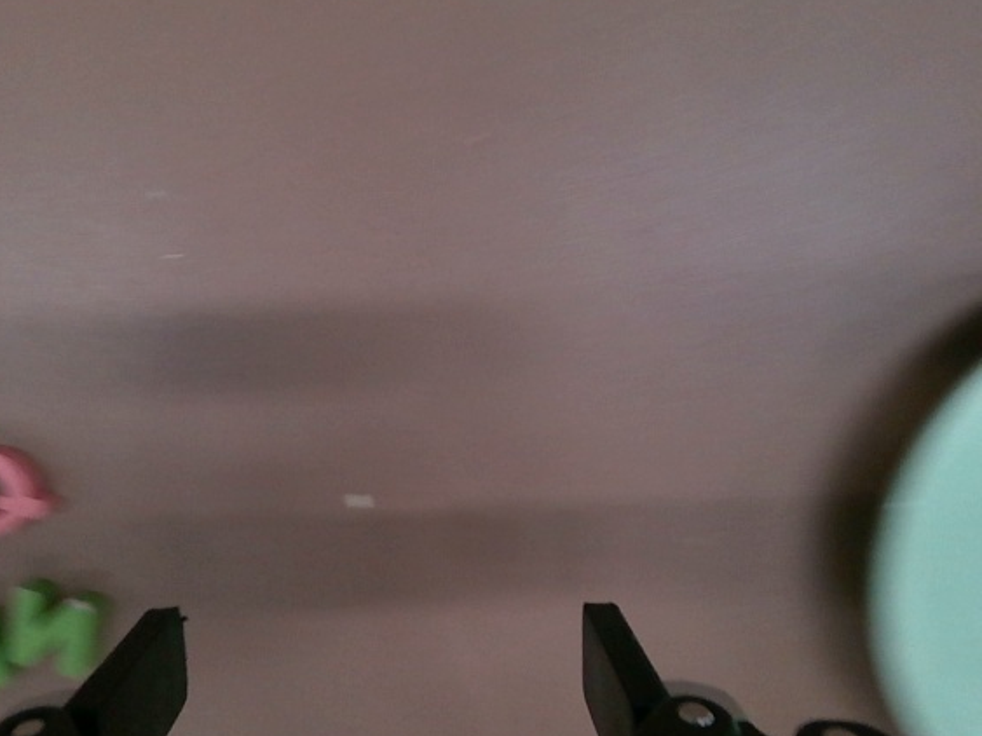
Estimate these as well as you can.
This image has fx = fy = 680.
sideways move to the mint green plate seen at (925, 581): Right: 17.3 cm.
